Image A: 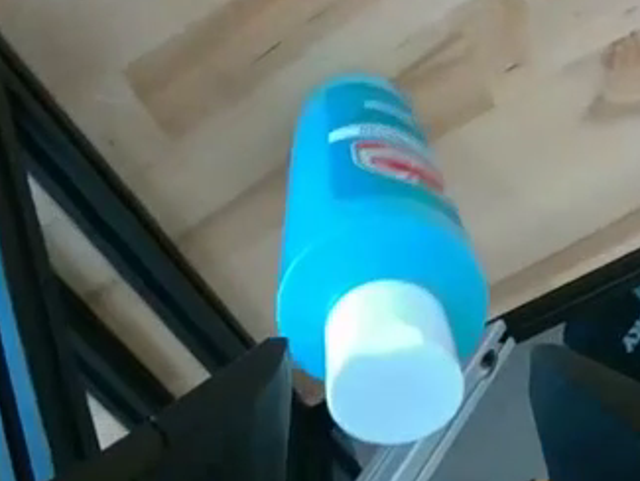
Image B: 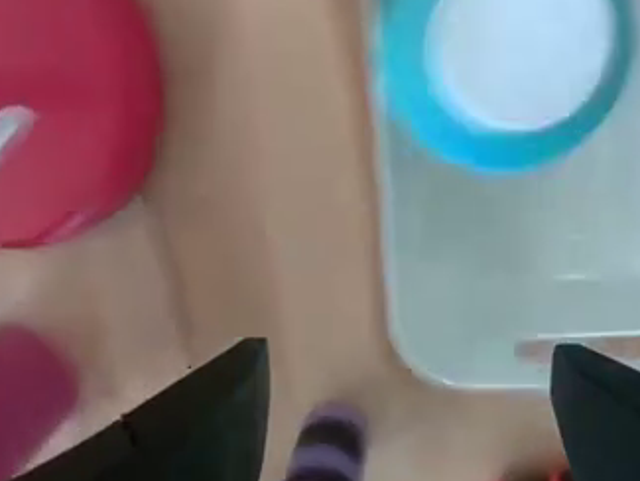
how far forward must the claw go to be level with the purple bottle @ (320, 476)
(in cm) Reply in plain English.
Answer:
Along where the gripper points, the separation between its tips and the purple bottle @ (320, 476) is 11.4 cm.
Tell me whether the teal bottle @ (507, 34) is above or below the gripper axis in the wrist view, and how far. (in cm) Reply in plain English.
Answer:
In the eye-in-hand camera, the up/down gap between the gripper's aim and the teal bottle @ (507, 34) is 5.4 cm up.
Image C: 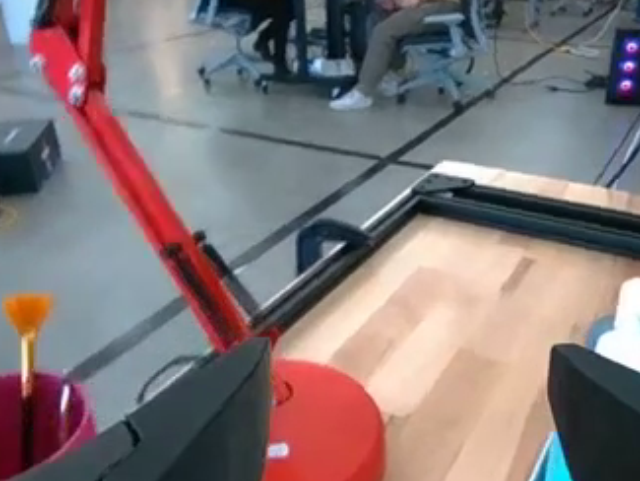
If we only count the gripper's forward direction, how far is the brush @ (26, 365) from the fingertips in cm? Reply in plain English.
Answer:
Depth-wise, along the approach, the brush @ (26, 365) lies in front of the fingers by 16.6 cm.
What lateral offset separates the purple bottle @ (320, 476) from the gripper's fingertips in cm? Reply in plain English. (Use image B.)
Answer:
For the fingers to line up with the purple bottle @ (320, 476), the hand should shift 2.4 cm left.
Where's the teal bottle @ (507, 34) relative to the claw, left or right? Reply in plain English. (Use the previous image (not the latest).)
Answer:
Aligning the TCP with the teal bottle @ (507, 34) requires a shift to the right.
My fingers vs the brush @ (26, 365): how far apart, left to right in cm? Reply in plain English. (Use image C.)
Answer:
I need to move sideways to line up with the brush @ (26, 365), and the move is 16.5 cm left.
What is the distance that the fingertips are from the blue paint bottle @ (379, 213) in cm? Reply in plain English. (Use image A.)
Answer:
The Euclidean distance from the gripper fingertips to the blue paint bottle @ (379, 213) is 4.3 cm.
